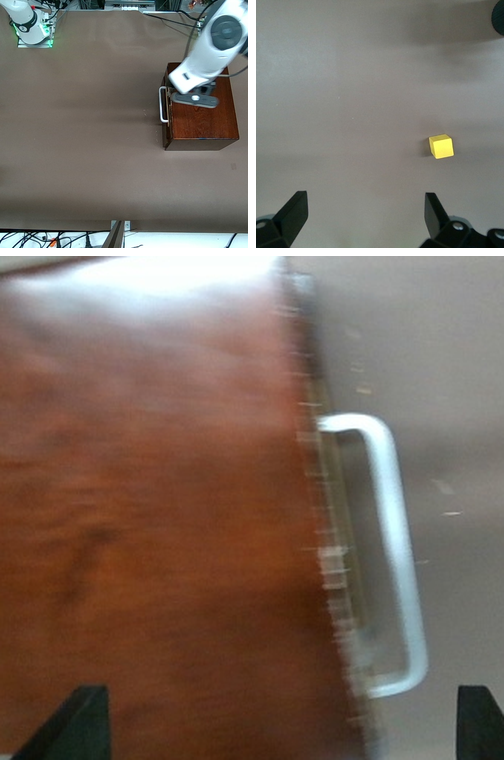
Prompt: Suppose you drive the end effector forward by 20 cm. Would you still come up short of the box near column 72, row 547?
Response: no

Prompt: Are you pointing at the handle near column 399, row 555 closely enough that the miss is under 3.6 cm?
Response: no

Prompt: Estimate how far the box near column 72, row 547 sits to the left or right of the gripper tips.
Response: 10.1 cm left

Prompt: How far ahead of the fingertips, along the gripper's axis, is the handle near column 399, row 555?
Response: about 32.3 cm

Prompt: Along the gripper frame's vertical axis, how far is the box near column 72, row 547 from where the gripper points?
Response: 2.2 cm up

